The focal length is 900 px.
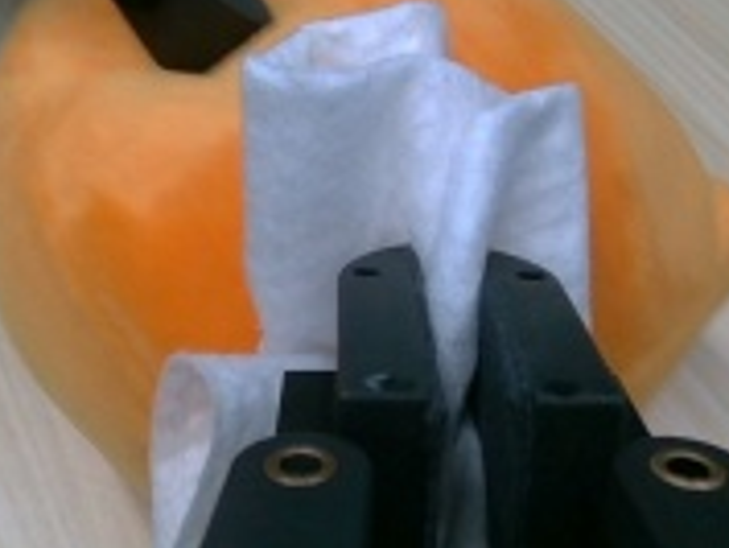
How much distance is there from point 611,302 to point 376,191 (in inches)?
1.56

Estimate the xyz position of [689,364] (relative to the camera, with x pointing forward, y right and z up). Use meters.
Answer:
(0.211, 0.076, -0.021)

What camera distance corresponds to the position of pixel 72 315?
0.123 m

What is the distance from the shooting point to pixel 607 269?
12.3 cm

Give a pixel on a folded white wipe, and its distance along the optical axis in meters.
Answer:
(397, 166), 0.108 meters

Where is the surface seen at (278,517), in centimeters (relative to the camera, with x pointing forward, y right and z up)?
(6.4, -0.6, -1.7)

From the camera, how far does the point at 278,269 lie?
0.350ft

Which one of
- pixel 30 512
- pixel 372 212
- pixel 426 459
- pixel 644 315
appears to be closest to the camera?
pixel 426 459

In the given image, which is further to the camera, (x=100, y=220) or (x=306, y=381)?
(x=100, y=220)

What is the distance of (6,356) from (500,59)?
5.20 inches

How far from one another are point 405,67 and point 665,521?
0.203ft

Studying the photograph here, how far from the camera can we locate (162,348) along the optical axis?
113 millimetres

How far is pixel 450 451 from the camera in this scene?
0.091m

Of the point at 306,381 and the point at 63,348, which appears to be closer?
the point at 306,381

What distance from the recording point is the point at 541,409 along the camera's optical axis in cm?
7.3

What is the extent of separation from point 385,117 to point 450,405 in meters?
0.035

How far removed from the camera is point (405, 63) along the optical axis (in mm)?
106

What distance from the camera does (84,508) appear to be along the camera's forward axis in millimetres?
180
